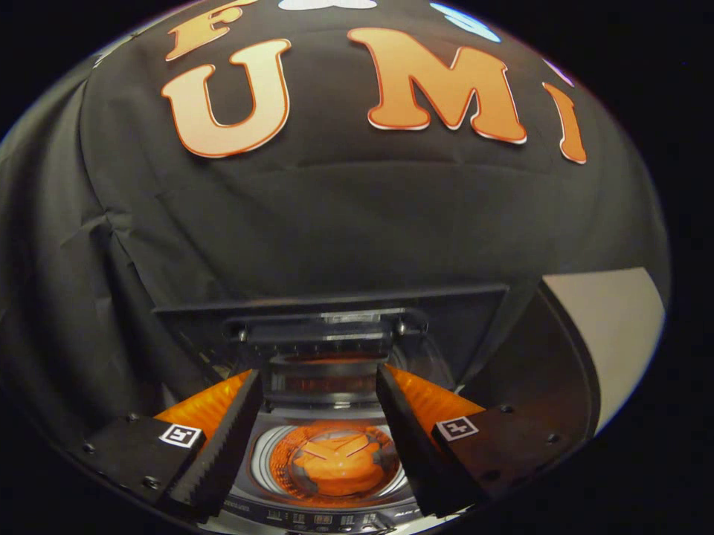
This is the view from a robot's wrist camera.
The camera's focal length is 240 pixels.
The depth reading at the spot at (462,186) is 46 centimetres.
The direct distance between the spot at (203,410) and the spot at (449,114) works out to 57 centimetres.
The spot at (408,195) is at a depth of 47 centimetres.
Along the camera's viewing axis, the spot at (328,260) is 57 centimetres out.
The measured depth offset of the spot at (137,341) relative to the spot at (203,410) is 39 centimetres.
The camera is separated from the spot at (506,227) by 51 centimetres.
